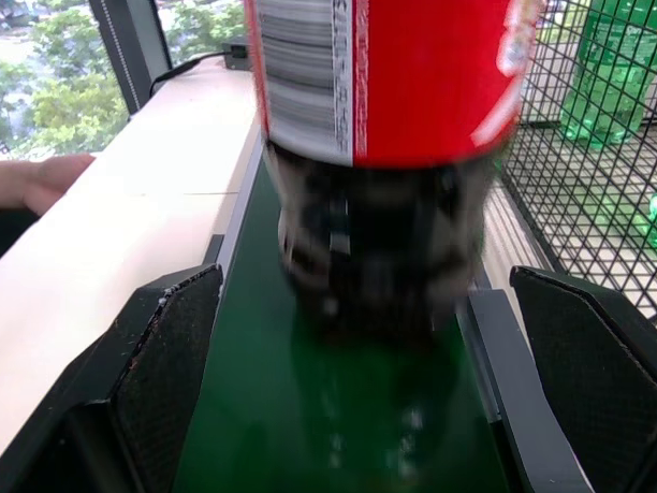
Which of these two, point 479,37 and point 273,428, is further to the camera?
point 273,428

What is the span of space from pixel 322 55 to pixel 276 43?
12 millimetres

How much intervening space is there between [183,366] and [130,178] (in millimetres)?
341

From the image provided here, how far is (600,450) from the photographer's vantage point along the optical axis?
2.67 inches

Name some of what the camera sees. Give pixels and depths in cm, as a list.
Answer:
- bottle (383,73): 7.4 cm

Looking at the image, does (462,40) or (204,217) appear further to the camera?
(204,217)

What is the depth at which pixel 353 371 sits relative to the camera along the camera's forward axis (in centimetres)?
12.0

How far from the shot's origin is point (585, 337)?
72mm

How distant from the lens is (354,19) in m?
0.069

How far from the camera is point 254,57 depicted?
0.092 metres

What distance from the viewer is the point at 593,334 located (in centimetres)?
7.0

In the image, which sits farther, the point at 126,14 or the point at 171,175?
the point at 126,14

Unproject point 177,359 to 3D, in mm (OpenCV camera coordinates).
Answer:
(-26, 20, 74)

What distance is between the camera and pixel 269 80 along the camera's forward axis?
0.089 m

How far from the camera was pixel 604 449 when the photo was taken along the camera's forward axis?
67 millimetres

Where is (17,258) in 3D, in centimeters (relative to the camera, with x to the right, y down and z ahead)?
(-22.0, 0.8, 29.6)

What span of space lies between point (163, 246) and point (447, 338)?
22.6cm

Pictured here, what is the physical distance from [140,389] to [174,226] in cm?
26.7
